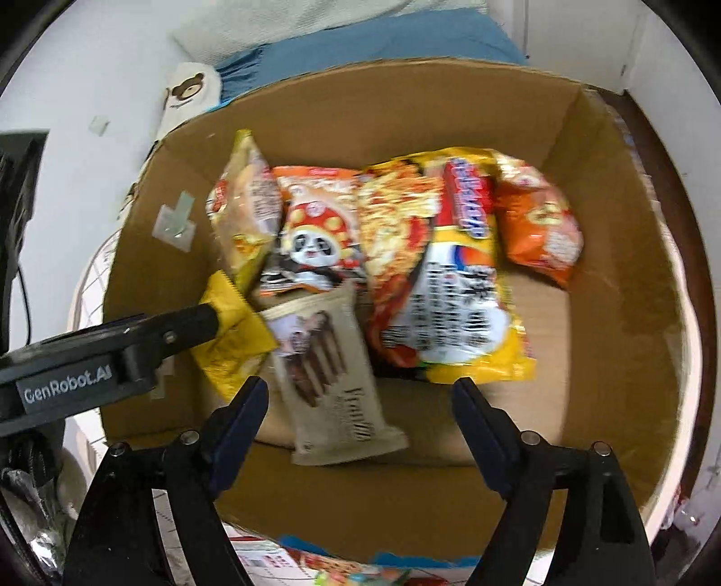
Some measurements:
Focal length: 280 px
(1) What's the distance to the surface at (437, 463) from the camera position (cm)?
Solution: approximately 17.9cm
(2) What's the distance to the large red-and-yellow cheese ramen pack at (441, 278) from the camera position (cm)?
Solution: approximately 17.1cm
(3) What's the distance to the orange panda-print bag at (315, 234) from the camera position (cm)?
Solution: approximately 20.4cm
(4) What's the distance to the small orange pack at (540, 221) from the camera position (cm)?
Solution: approximately 14.4cm
